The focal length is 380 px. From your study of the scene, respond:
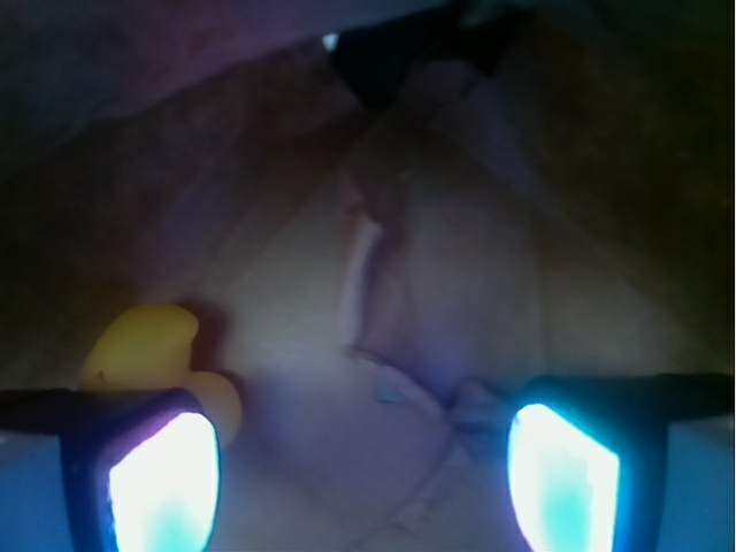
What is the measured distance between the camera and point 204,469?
0.239ft

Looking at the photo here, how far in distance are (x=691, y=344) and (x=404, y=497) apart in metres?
0.074

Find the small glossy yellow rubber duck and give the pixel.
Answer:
[156,362]

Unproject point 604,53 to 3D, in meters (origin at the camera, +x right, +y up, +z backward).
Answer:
(0.047, 0.043, -0.065)

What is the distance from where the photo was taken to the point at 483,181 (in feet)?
0.275

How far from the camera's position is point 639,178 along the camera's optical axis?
74mm

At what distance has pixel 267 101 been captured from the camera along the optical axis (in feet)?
0.268

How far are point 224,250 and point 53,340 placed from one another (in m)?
0.044

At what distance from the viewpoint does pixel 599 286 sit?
0.082 m

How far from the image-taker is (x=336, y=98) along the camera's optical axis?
0.276 ft

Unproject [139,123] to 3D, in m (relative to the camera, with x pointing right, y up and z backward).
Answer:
(-0.042, 0.032, -0.073)

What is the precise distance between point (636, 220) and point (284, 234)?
0.078m

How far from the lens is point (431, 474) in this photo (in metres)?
0.081

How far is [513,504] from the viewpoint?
0.077 m

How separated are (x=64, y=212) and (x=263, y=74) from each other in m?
0.050
